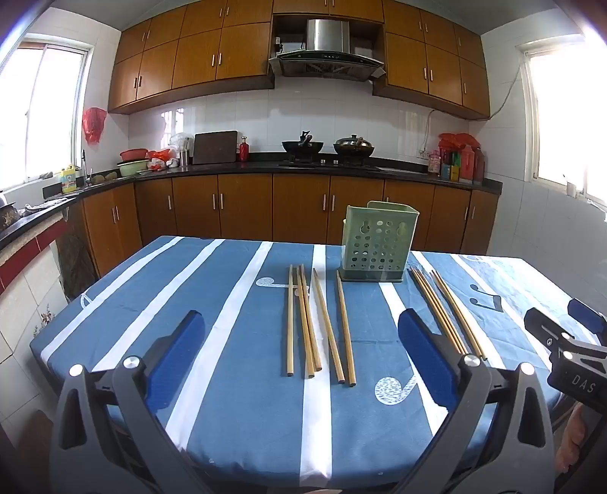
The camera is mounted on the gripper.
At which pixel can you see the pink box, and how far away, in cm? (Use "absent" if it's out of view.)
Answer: absent
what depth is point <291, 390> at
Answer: 21.1 centimeters
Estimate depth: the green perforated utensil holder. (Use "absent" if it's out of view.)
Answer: 39.6 centimeters
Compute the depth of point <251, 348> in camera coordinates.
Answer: 26.4 centimeters
